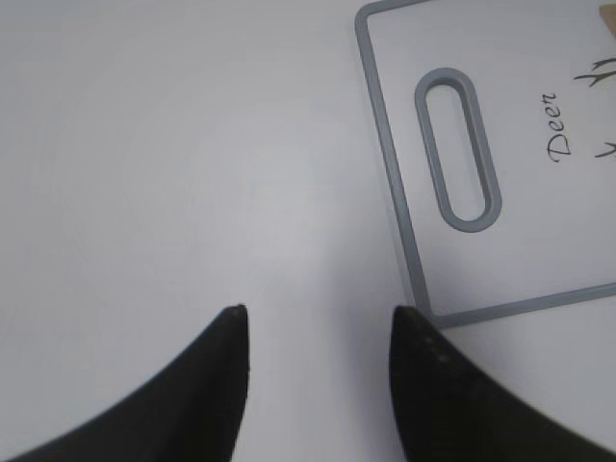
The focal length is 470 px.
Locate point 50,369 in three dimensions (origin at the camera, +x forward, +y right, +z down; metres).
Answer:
(0.335, -0.183, 0.107)

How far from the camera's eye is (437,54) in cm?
32.2

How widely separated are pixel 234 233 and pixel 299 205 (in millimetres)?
50

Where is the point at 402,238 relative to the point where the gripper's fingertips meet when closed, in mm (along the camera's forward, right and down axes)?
(199, 60, -18)

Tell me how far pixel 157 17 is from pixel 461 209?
256 mm

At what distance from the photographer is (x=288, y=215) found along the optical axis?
1.079ft

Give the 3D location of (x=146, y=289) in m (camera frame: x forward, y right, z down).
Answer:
(0.333, -0.115, 0.051)

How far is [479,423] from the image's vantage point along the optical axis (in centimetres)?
7.0

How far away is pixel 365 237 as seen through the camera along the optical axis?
1.062ft

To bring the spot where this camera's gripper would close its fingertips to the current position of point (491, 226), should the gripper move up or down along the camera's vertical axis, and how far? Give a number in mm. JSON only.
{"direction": "up", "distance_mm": 26}

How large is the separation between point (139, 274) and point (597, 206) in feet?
1.02

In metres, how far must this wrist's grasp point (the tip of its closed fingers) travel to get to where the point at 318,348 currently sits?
0.21

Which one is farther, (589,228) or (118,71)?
(118,71)

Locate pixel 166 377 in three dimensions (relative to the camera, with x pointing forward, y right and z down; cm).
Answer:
(8.4, -2.5, 2.9)

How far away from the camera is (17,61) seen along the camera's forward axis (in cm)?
35.3

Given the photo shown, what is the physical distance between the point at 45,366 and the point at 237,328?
0.979ft

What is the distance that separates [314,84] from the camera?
1.094 feet

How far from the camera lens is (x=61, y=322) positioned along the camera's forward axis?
1.104ft

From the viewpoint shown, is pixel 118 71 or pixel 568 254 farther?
pixel 118 71

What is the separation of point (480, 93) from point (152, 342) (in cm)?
28.1

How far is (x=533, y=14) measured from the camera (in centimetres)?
31.9

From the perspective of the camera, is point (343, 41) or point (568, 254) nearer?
point (568, 254)

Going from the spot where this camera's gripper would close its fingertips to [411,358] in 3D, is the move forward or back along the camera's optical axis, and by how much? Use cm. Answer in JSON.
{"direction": "back", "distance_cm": 2.2}

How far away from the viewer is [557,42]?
1.038ft

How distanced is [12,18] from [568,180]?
0.41 m
